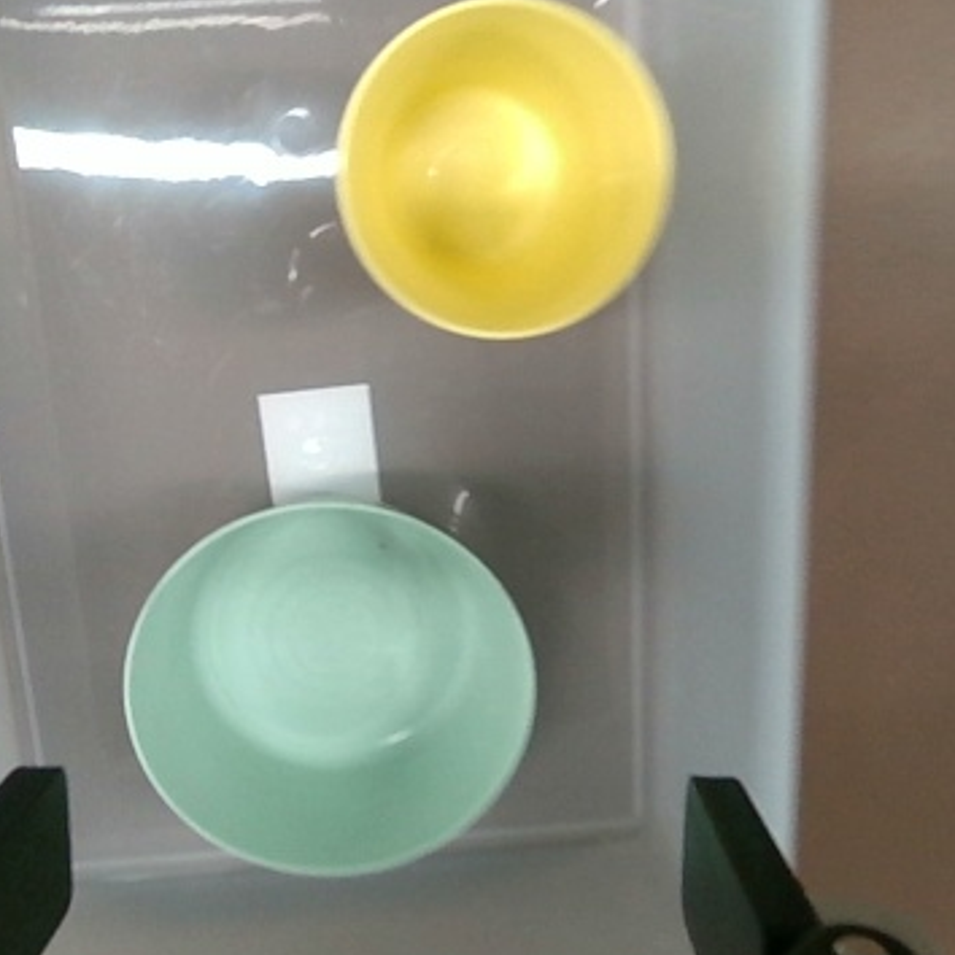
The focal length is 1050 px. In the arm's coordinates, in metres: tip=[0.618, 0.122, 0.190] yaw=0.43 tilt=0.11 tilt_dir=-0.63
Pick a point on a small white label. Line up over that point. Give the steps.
Small white label: at (319, 441)
Where the gripper would land: (385, 529)
Gap right in the picture ≈ -0.020 m
Gap up in the picture ≈ 0.030 m
Picture right, in the arm's axes = (cos(yaw), sin(yaw)) = (cos(0.43), sin(0.43)) = (0.909, 0.417)
Picture up, in the arm's axes = (-sin(yaw), cos(yaw)) = (-0.417, 0.909)
Move = gap right × picture right + gap up × picture up = -0.020 × (0.909, 0.417) + 0.030 × (-0.417, 0.909) = (-0.031, 0.019) m
Goal = tip + move = (0.618, 0.122) + (-0.031, 0.019) = (0.587, 0.141) m
Length of the move = √((-0.031)² + 0.019²) = 0.036 m
Lined up before moving (within 0.02 m)? 0.036 ≥ 0.02, so no
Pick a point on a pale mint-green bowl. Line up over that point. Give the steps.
Pale mint-green bowl: at (325, 659)
Where the gripper would land: (385, 529)
Gap right in the picture ≈ -0.022 m
Gap up in the picture ≈ -0.046 m
Picture right, in the arm's axes = (cos(yaw), sin(yaw)) = (cos(0.43), sin(0.43)) = (0.909, 0.417)
Picture up, in the arm's axes = (-sin(yaw), cos(yaw)) = (-0.417, 0.909)
Move = gap right × picture right + gap up × picture up = -0.022 × (0.909, 0.417) + (-0.046) × (-0.417, 0.909) = (-0.001, -0.051) m
Goal = tip + move = (0.618, 0.122) + (-0.001, -0.051) = (0.617, 0.071) m
Length of the move = √((-0.001)² + (-0.051)²) = 0.051 m
Lined up before moving (within 0.02 m)? 0.051 ≥ 0.02, so no
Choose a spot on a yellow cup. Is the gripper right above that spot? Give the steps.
Yellow cup: at (505, 130)
Where the gripper would land: (385, 529)
Gap right in the picture ≈ 0.041 m
Gap up in the picture ≈ 0.125 m
Picture right, in the arm's axes = (cos(yaw), sin(yaw)) = (cos(0.43), sin(0.43)) = (0.909, 0.417)
Picture up, in the arm's axes = (-sin(yaw), cos(yaw)) = (-0.417, 0.909)
Move = gap right × picture right + gap up × picture up = 0.041 × (0.909, 0.417) + 0.125 × (-0.417, 0.909) = (-0.015, 0.131) m
Goal = tip + move = (0.618, 0.122) + (-0.015, 0.131) = (0.603, 0.253) m
Length of the move = √((-0.015)² + 0.131²) = 0.132 m
Lined up (within 0.02 m)? 0.132 ≥ 0.02, so no
